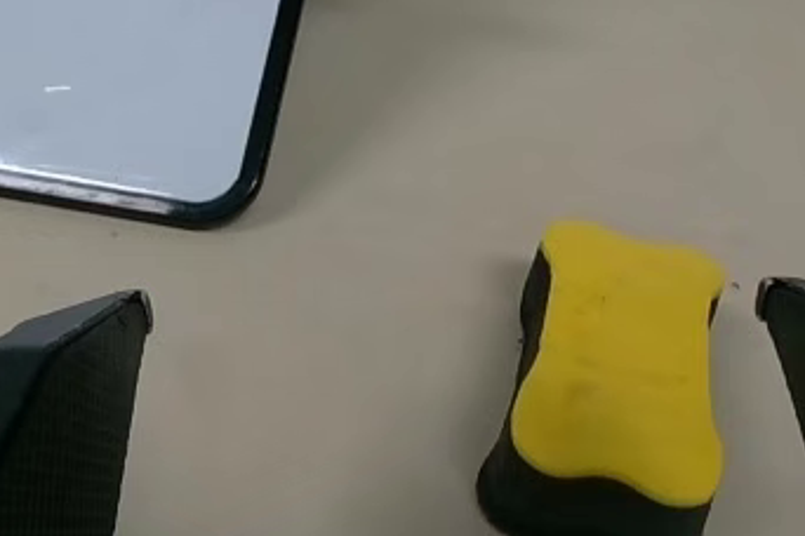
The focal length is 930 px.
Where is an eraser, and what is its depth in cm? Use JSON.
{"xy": [613, 393], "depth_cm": 17.6}
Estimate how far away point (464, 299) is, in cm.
22.9
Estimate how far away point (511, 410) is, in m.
0.17
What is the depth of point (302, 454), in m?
0.19
